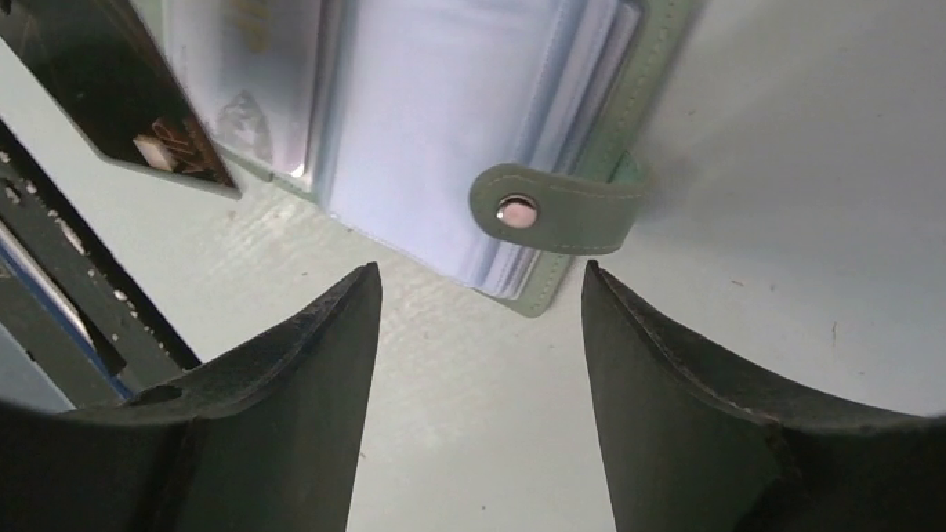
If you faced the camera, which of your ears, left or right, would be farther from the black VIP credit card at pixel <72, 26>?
left
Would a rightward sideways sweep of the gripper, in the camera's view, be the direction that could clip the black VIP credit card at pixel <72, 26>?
no
